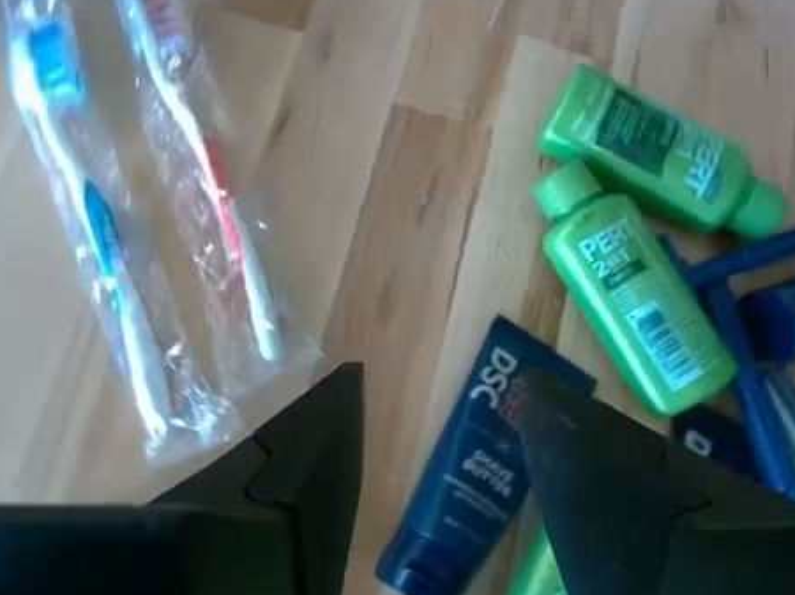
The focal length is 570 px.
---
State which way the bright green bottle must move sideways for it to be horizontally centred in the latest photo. Left.
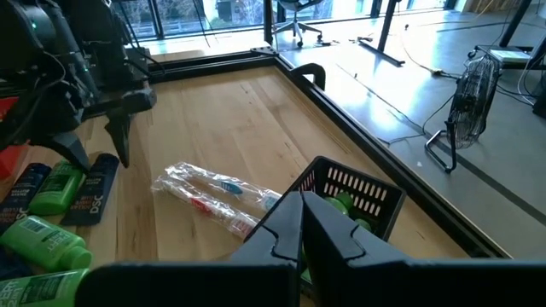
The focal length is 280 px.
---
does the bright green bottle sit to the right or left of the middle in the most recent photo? Left.
